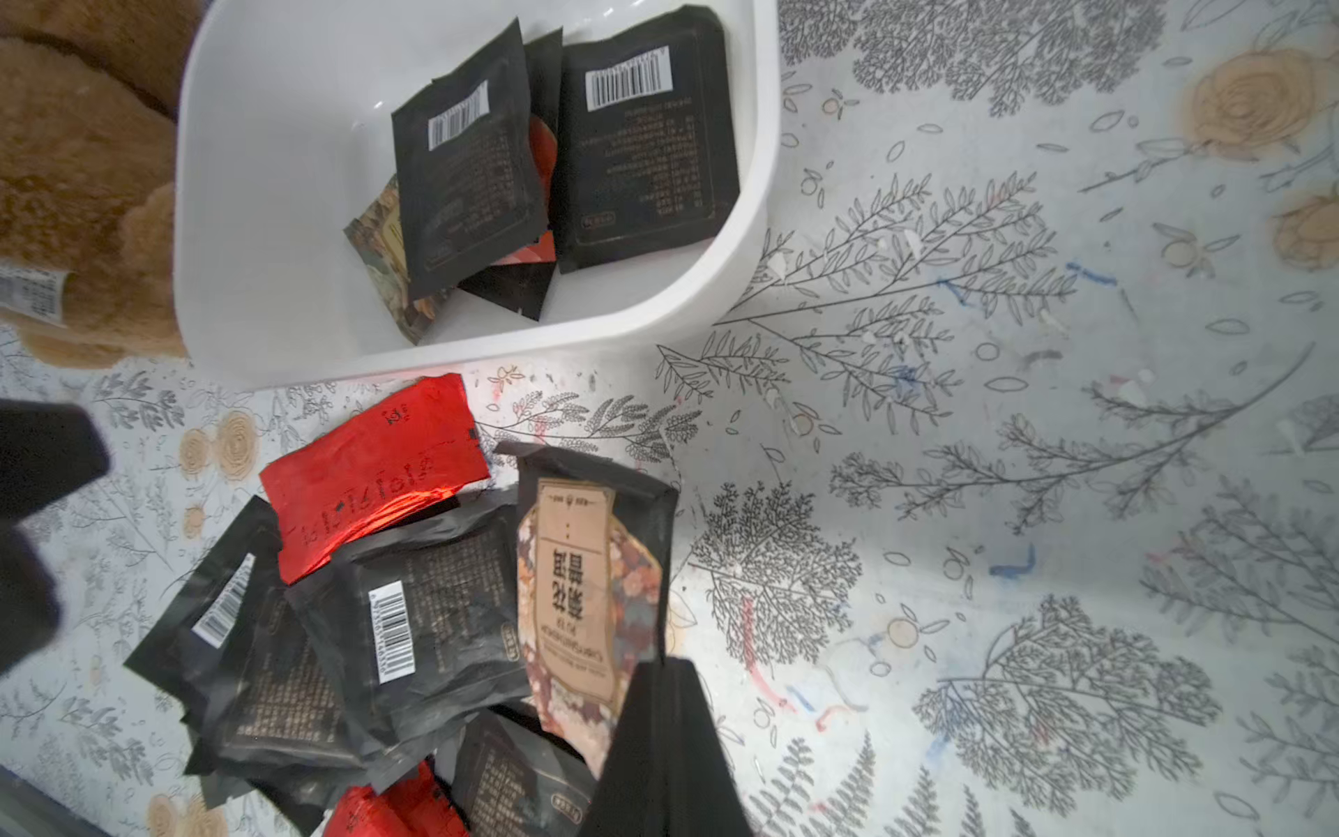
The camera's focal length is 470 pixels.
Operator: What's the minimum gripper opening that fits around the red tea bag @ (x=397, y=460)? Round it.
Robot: 2 inches
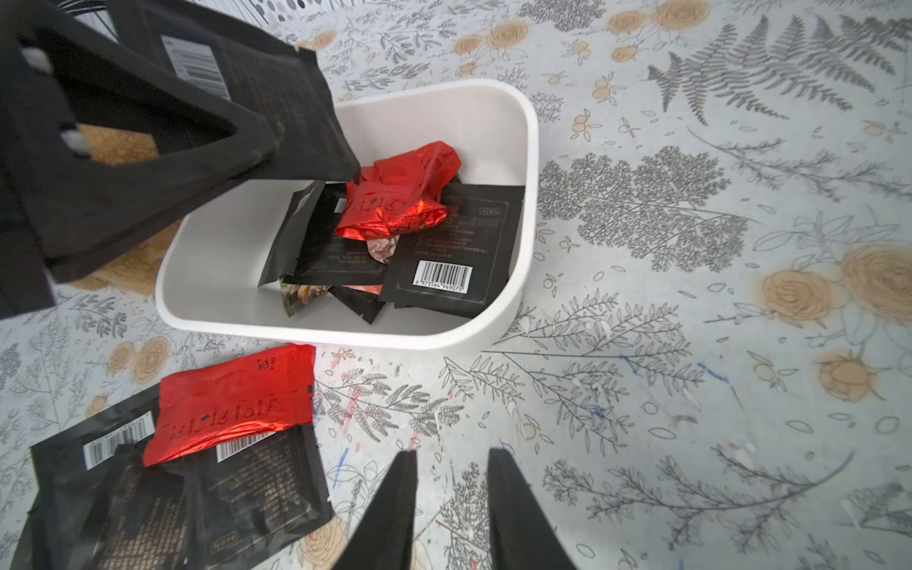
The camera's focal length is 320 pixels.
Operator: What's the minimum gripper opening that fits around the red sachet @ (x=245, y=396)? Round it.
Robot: 2 inches
